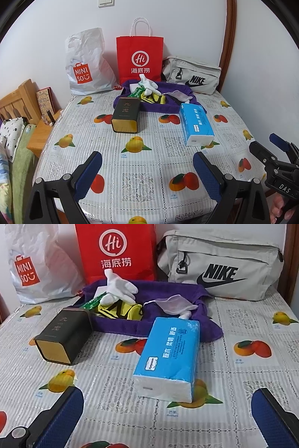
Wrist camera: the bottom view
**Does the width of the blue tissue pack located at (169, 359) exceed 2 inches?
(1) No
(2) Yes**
2

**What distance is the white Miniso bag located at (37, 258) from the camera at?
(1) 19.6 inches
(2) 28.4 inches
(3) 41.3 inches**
1

